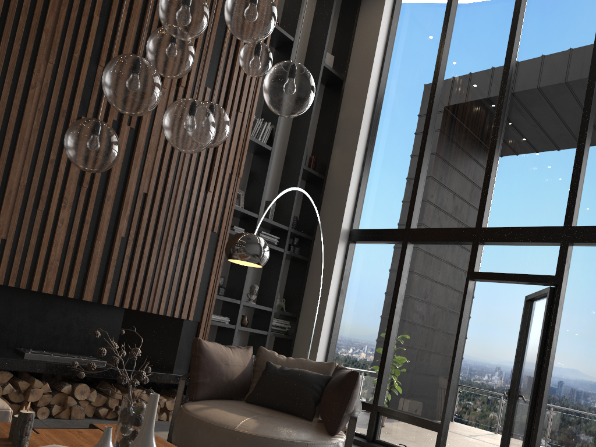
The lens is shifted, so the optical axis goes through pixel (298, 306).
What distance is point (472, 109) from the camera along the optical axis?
18.6ft

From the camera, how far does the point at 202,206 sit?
206 inches

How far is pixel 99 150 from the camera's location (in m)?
2.23

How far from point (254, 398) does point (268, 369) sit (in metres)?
0.28

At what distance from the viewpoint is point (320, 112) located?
693cm

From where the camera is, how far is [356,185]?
6.47 metres

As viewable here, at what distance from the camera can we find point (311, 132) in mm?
6878

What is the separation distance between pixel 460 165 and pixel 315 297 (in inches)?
90.5

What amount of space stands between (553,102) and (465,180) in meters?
1.09

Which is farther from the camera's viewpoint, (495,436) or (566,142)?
(495,436)

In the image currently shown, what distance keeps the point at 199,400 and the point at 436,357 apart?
8.68 ft

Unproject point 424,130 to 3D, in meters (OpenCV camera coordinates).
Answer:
(1.48, -2.06, 5.95)

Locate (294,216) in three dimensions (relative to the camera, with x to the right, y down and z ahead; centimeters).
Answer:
(-4, -115, 656)

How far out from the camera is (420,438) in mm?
5377

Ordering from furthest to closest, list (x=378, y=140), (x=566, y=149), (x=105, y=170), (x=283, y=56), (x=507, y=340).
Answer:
(x=507, y=340) > (x=378, y=140) > (x=283, y=56) > (x=566, y=149) > (x=105, y=170)

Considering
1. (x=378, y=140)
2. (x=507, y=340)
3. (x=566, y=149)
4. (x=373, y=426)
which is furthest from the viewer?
(x=507, y=340)

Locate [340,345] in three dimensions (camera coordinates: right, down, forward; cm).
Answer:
(54, 49, 637)

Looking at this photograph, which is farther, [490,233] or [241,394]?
[490,233]

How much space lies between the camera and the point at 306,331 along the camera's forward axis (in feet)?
21.2

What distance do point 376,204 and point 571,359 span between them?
115 inches

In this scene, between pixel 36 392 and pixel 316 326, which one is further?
pixel 316 326

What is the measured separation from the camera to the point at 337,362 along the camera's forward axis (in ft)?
20.9

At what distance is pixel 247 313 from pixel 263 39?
14.6 ft
